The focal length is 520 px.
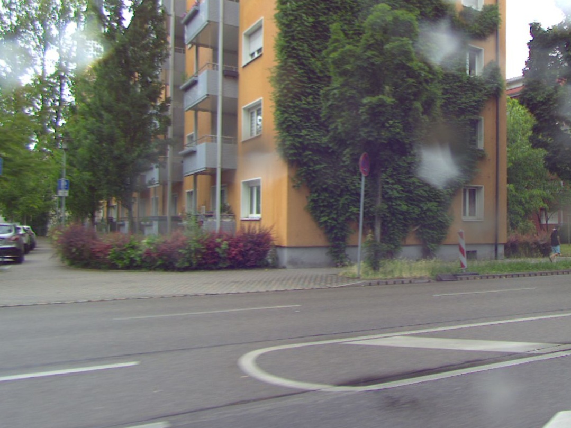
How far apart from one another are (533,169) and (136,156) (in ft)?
88.3

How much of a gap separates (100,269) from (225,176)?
23.1 feet

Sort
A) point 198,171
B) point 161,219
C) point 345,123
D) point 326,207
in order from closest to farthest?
point 345,123 → point 326,207 → point 198,171 → point 161,219

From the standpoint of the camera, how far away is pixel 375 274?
13.7 meters

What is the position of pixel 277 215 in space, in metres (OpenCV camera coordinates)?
(-0.24, 0.04, 17.29)

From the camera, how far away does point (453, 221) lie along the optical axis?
20.0m

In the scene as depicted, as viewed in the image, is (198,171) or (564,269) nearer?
(564,269)

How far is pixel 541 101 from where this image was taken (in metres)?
17.4

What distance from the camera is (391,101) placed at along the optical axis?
13836 millimetres

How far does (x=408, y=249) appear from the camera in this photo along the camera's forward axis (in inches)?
751

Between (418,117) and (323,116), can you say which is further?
(323,116)

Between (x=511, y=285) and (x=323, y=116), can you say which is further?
(x=323, y=116)

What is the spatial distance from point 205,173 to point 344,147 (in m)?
11.1

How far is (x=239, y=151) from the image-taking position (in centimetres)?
2047

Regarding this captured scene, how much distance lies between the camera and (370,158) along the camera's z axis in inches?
573

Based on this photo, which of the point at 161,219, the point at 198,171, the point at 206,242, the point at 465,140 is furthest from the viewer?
the point at 161,219

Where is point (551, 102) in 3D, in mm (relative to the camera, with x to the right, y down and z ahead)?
(9071, -3674, 16720)

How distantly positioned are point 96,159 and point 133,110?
2.44 m

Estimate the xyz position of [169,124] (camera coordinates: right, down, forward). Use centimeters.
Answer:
(-580, -440, 2751)

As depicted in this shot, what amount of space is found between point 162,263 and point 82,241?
2795 millimetres

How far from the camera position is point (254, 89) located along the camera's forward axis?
63.0 ft

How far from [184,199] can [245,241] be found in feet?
38.2

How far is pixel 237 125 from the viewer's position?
67.9 feet
